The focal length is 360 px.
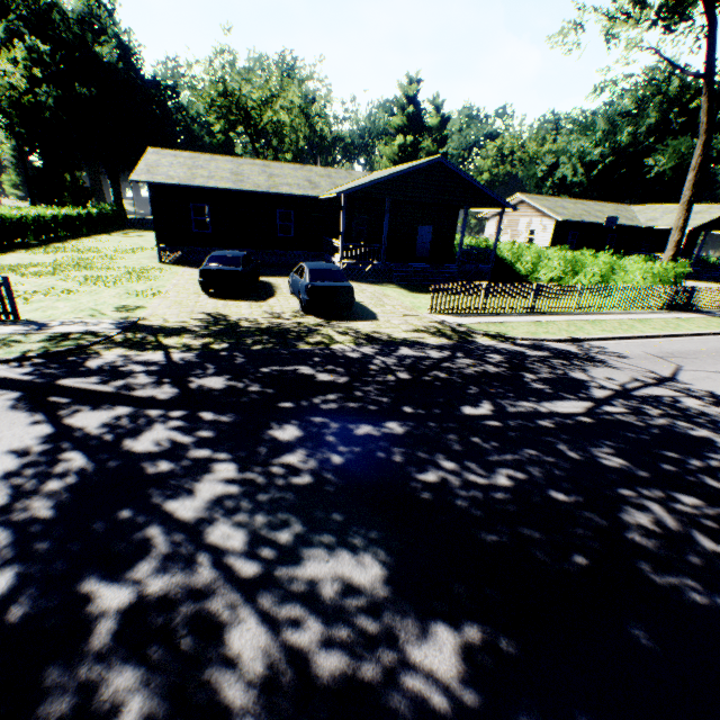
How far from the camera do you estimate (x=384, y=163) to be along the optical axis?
6009 centimetres

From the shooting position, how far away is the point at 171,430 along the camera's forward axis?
5812mm

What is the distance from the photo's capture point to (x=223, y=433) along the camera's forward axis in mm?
5828

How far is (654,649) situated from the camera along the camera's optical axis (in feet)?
10.6

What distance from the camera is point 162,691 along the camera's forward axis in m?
2.71

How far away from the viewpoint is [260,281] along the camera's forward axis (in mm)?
18578

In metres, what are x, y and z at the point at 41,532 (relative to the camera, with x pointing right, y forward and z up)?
(-3.46, 3.90, -1.87)

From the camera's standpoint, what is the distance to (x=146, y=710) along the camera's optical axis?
2.61 metres

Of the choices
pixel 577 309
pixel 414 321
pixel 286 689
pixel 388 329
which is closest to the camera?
pixel 286 689

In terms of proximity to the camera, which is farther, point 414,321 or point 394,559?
point 414,321

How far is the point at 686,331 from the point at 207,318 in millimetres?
18031

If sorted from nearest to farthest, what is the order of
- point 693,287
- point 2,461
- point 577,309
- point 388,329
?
point 2,461
point 388,329
point 577,309
point 693,287

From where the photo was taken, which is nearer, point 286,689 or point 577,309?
point 286,689

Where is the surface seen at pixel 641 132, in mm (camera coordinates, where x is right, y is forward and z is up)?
(37624, 48062, 30415)

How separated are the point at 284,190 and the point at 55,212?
23386 millimetres

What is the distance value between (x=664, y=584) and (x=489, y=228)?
43.5 m

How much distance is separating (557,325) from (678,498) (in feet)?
31.5

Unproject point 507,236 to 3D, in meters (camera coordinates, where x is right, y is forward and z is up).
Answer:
(16.07, 39.09, 13.38)

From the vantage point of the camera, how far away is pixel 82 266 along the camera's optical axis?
61.7 feet

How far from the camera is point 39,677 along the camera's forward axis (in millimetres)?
2738

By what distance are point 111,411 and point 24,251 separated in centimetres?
2518

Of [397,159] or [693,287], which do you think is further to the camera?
[397,159]

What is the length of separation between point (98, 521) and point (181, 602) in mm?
1583
